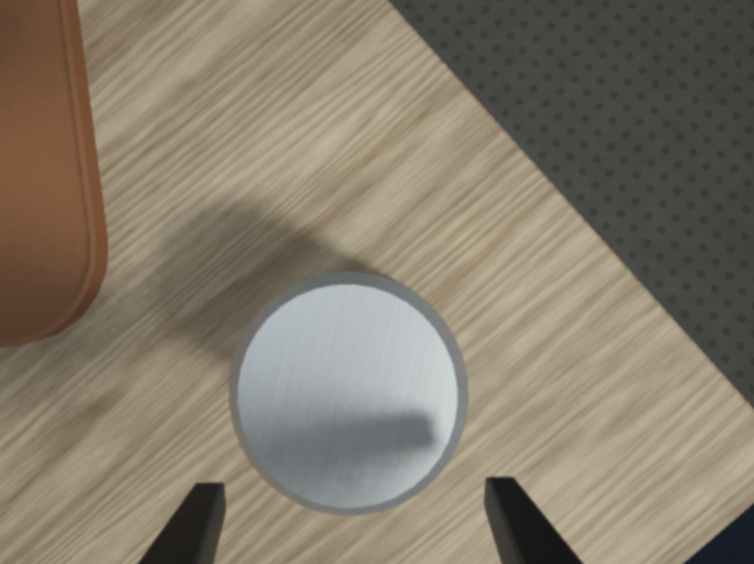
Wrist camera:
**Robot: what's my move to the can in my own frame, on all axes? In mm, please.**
1 left / 8 up / 33 forward

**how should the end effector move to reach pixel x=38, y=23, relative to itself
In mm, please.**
160 left / 124 up / 202 forward

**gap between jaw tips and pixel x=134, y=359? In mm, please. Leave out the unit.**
182

